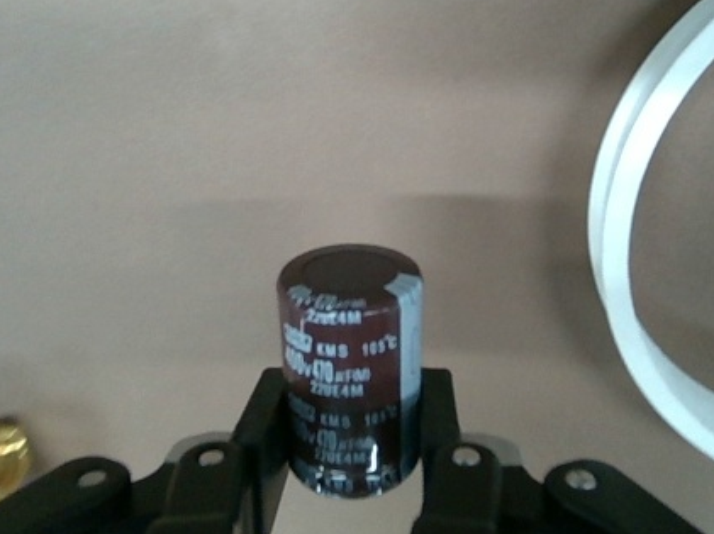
Question: gripper aperture needed for the dark brown capacitor, in cm?
Answer: Probably around 2.8 centimetres.

Question: Sanity check: how long is the dark brown capacitor really, in cm?
Answer: It's 5.2 centimetres long.

